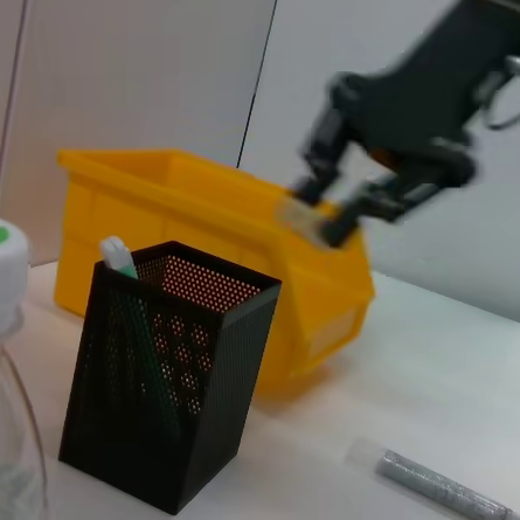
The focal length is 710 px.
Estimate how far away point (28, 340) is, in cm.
47.8
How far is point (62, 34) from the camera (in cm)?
56.7
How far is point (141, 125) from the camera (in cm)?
71.3
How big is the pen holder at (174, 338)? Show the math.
Physical span ≈ 13.0 cm
Edge pixels: (130, 494), (194, 250)
Apparent span = √((194 - 130)² + (494 - 250)²) = 252 px
